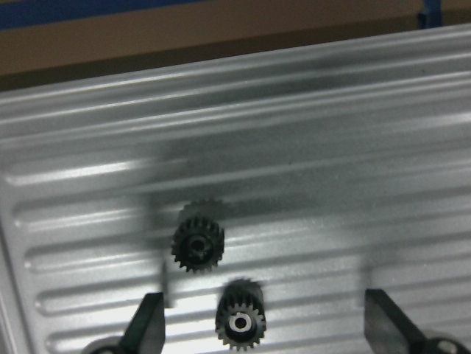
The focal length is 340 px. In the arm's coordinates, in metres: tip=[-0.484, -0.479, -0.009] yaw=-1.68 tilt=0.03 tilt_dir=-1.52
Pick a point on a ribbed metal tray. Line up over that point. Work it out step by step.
Ribbed metal tray: pixel (331, 149)
Spot straight below the gripper: (262, 300)
Error right in the image ~ 0.029 m
Error up in the image ~ 0.070 m
Image right, in the arm's axes = (cos(yaw), sin(yaw)) = (cos(-1.68), sin(-1.68)) = (-0.109, -0.994)
Image up, in the arm's axes = (-sin(yaw), cos(yaw)) = (0.994, -0.109)
Move = error right * image right + error up * image up = 0.029 * (-0.109, -0.994) + 0.070 * (0.994, -0.109) = (0.066, -0.036) m
Target = tip + move = (-0.484, -0.479) + (0.066, -0.036) = (-0.418, -0.515) m
Distance to move = sqrt(0.066**2 + (-0.036)**2) = 0.075 m
Lined up before the move (within 0.02 m)? 0.075 >= 0.02, so no
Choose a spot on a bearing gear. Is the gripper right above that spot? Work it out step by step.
Bearing gear: pixel (199, 239)
Spot straight below the gripper: (262, 300)
Error right in the image ~ -0.027 m
Error up in the image ~ 0.035 m
Image right, in the arm's axes = (cos(yaw), sin(yaw)) = (cos(-1.68), sin(-1.68)) = (-0.109, -0.994)
Image up, in the arm's axes = (-sin(yaw), cos(yaw)) = (0.994, -0.109)
Move = error right * image right + error up * image up = -0.027 * (-0.109, -0.994) + 0.035 * (0.994, -0.109) = (0.038, 0.023) m
Target = tip + move = (-0.484, -0.479) + (0.038, 0.023) = (-0.446, -0.456) m
Distance to move = sqrt(0.038**2 + 0.023**2) = 0.044 m
Lined up (within 0.02 m)? 0.044 >= 0.02, so no
